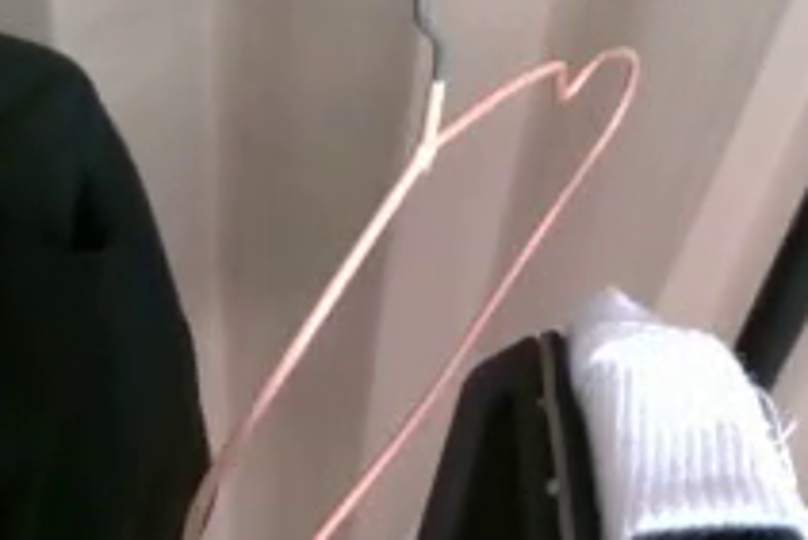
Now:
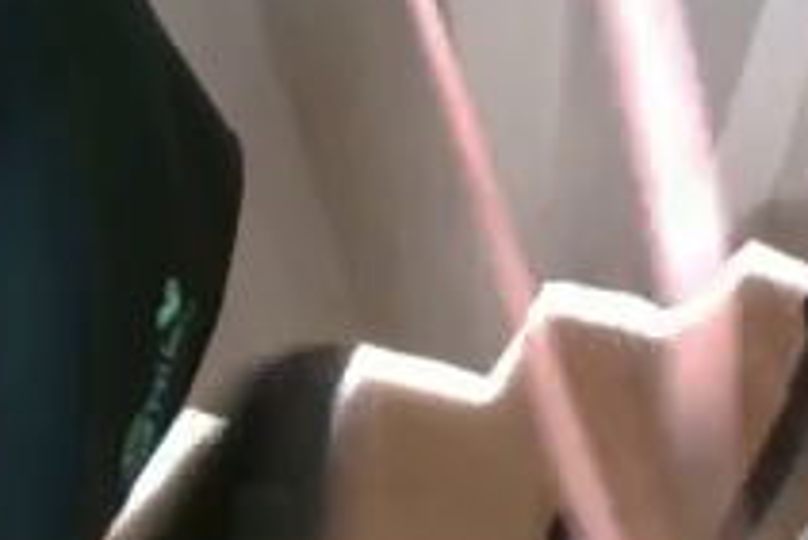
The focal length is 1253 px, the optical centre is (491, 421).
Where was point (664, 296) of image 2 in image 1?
out of view
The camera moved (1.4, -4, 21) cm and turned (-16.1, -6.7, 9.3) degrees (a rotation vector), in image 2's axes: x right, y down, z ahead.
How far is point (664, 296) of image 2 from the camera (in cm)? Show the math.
In image 1: out of view, so can't triangulate
Estimated depth ≈ 129.3 cm
